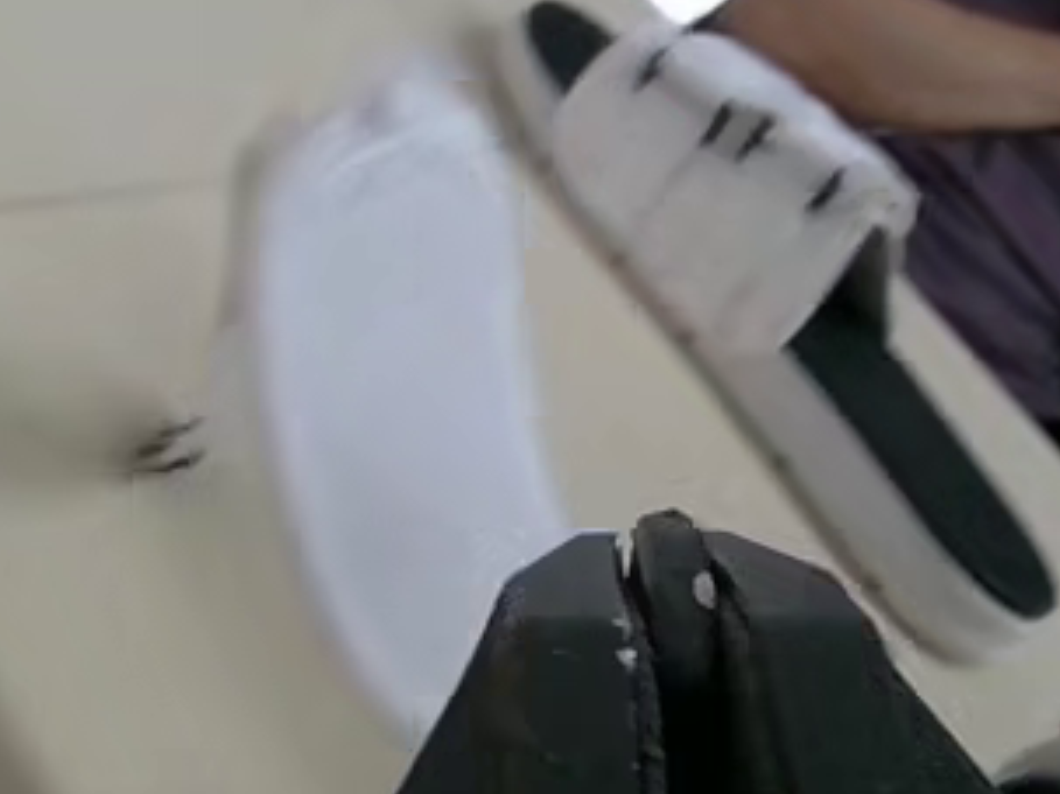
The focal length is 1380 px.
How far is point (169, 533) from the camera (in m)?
0.237
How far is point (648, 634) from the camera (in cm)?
8.3
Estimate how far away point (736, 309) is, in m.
0.425
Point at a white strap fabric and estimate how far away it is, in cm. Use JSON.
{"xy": [729, 190], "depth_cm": 42.2}
